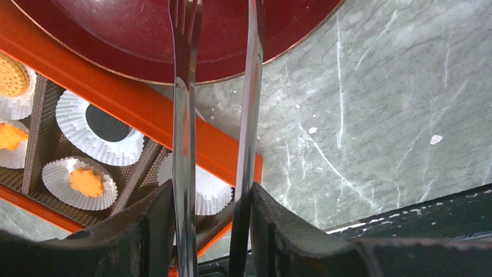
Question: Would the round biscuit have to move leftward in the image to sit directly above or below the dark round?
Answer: no

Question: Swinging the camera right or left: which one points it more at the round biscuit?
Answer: left

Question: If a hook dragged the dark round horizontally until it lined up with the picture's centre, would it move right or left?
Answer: right

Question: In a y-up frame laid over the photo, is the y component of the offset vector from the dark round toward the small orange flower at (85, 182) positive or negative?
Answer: negative

